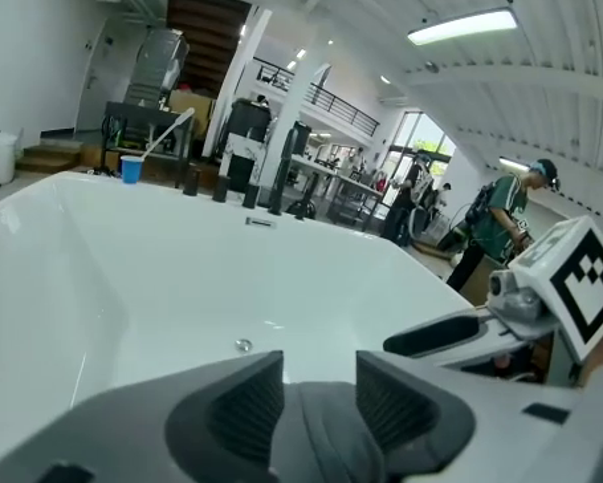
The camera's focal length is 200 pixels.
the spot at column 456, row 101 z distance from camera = 2365 mm
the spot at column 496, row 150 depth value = 2705 mm
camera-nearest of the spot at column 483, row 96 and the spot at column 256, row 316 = the spot at column 256, row 316
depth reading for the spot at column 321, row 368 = 709 mm
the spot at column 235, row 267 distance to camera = 704 mm
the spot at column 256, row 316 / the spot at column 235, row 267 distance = 240 mm
